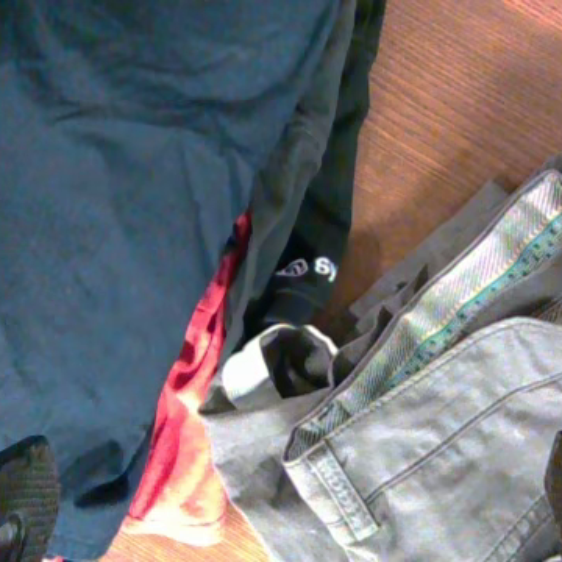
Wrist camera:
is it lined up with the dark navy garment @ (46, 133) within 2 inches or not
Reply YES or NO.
NO
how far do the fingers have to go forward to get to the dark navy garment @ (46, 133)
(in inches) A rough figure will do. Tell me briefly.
Still 6 inches.
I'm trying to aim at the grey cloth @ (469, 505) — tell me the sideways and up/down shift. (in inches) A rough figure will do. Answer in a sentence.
Adjust 3 inches right and 6 inches down.
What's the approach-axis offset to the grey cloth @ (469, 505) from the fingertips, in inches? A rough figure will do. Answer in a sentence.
That'd be 5 inches.
